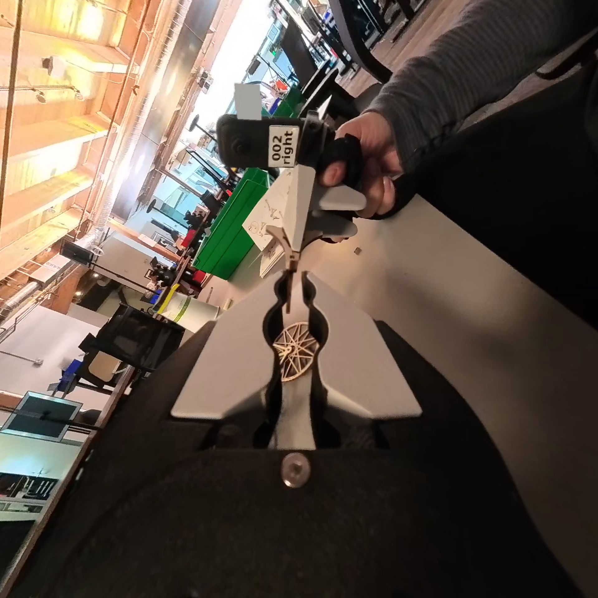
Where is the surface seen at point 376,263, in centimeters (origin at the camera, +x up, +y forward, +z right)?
(3.3, 23.3, 7.2)

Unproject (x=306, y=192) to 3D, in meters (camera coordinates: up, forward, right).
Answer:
(0.073, 0.171, 0.005)

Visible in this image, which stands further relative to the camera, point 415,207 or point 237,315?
point 415,207

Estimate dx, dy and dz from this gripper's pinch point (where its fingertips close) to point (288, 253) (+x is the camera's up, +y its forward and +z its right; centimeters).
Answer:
(1.5, 1.1, -0.7)

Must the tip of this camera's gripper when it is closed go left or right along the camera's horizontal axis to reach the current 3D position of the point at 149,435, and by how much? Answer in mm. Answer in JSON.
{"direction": "left", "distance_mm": 36}

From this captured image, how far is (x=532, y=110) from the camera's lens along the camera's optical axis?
8.64 inches

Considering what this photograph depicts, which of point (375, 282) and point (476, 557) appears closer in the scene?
point (476, 557)

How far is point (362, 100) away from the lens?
1.175 m

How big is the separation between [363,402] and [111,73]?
6.968 meters

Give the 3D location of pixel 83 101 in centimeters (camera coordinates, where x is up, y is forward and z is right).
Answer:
(358.2, 454.8, -391.0)

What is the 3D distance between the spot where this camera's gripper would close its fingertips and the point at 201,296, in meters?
0.893

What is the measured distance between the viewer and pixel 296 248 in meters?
0.162

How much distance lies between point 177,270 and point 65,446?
4.410 meters

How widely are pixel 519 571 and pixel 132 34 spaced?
6958 millimetres

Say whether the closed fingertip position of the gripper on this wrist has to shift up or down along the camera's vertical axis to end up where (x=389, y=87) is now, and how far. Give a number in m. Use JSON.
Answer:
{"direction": "up", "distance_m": 0.172}

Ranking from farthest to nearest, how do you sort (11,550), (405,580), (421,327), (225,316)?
(11,550), (421,327), (225,316), (405,580)

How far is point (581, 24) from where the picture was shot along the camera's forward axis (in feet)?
0.600

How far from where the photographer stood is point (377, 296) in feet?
0.691

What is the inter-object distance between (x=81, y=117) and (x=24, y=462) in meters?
6.532

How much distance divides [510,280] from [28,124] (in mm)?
6092

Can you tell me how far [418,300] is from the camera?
0.177m

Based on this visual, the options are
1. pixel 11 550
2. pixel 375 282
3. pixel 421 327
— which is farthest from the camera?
pixel 11 550

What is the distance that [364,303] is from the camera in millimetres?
219

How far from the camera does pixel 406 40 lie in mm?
2751

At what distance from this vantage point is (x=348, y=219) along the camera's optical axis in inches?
8.59

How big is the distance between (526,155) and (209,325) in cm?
26.6
